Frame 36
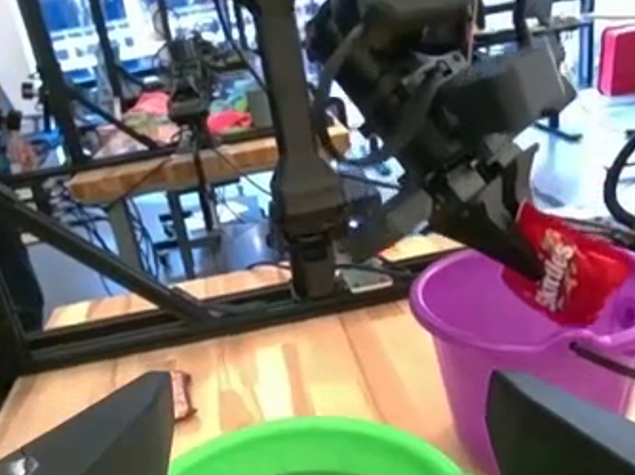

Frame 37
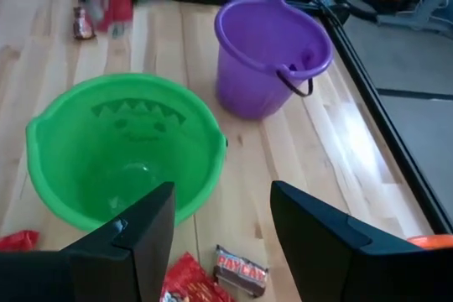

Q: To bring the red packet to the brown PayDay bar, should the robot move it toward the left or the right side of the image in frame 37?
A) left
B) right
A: B
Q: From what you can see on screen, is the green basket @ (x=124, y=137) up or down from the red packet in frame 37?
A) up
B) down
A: A
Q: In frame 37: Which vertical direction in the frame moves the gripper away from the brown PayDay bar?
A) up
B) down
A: A
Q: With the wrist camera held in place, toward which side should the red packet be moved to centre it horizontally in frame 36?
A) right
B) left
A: B
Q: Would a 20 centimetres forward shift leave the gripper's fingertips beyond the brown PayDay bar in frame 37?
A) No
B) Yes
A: B
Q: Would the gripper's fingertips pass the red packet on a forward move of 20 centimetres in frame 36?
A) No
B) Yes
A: A
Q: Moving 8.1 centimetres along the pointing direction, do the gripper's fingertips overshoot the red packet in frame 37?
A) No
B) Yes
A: A
